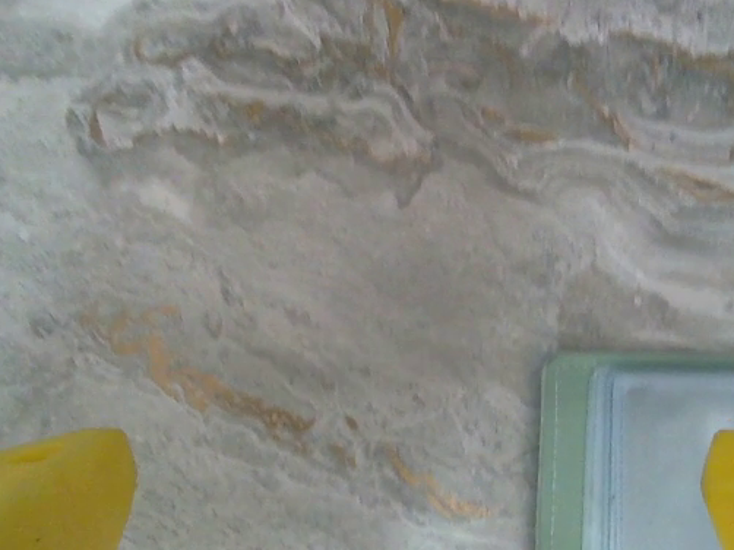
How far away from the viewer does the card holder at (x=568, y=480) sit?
About 6.3 in.

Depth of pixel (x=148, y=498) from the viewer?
About 6.5 in.

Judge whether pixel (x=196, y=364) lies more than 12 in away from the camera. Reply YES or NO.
NO.

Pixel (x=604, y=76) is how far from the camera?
About 6.4 in.

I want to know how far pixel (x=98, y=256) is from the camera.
About 6.6 in.

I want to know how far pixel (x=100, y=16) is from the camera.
About 6.7 in.

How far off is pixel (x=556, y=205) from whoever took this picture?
About 6.4 in.

